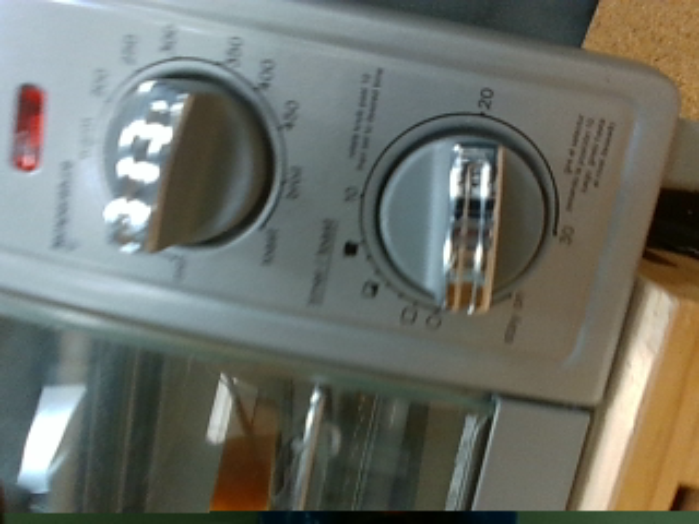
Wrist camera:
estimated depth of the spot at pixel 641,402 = 6 in
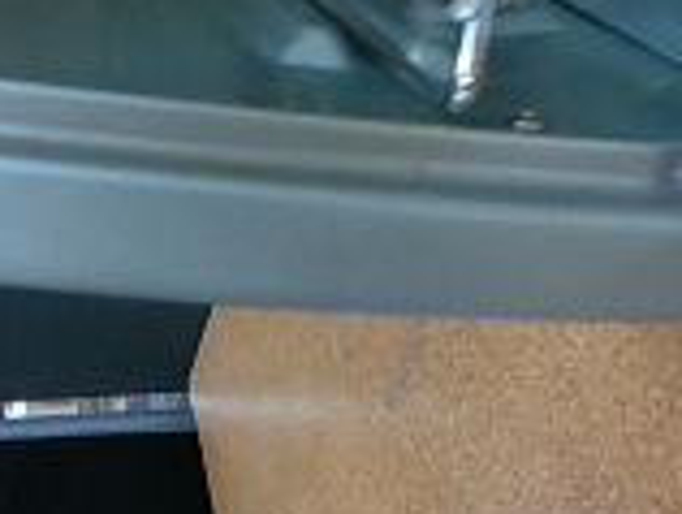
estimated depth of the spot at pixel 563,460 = 16 in
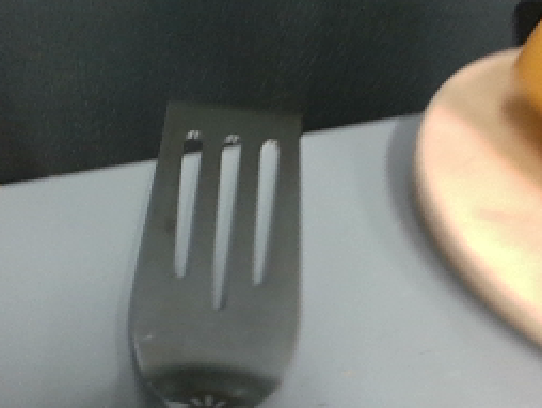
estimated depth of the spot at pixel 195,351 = 6 in
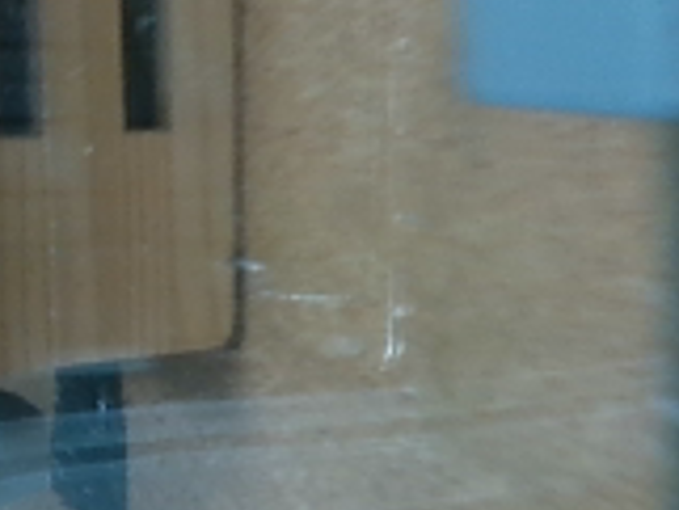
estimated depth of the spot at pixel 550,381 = 7 in
